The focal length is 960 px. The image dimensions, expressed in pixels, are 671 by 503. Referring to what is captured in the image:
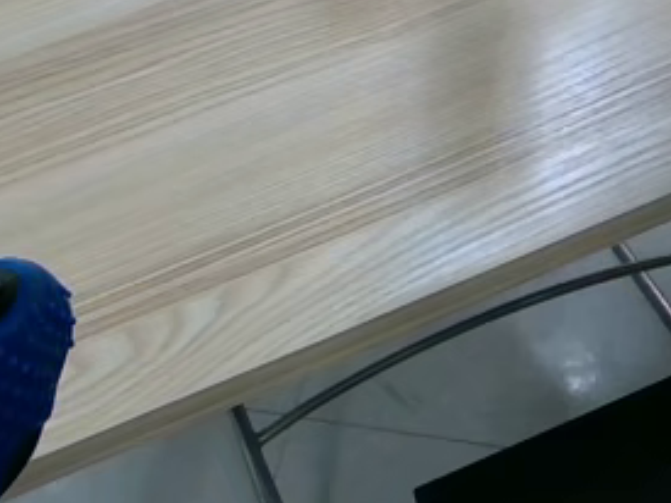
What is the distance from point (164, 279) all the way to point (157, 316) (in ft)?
0.051

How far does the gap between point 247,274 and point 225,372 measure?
39mm

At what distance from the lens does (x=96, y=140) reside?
1.268ft

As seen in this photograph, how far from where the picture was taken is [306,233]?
1.118ft

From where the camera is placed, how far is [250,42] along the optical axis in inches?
16.08

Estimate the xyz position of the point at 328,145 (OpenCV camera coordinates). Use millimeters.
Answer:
(-3, -40, 365)

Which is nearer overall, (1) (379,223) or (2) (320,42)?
(1) (379,223)

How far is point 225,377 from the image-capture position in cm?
31.0

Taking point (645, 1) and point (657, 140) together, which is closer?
point (657, 140)

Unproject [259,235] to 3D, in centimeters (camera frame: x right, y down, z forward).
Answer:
(-2.7, -0.6, 34.3)

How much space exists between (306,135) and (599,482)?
0.262 metres

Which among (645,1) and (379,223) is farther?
(645,1)

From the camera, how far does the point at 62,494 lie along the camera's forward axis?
1.121m

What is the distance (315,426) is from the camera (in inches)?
44.12

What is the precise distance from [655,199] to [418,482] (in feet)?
2.557

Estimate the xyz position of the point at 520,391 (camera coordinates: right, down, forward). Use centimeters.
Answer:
(21.3, 16.2, 110.5)

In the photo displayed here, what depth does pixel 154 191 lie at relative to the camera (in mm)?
364

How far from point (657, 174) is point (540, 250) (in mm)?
51

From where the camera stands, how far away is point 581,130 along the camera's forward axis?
0.350 meters

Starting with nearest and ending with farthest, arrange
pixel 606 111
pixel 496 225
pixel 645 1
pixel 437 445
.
pixel 496 225, pixel 606 111, pixel 645 1, pixel 437 445

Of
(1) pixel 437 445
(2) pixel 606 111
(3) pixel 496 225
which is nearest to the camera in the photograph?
(3) pixel 496 225

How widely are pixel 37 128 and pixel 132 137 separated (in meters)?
0.044

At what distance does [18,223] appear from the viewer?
1.198 ft
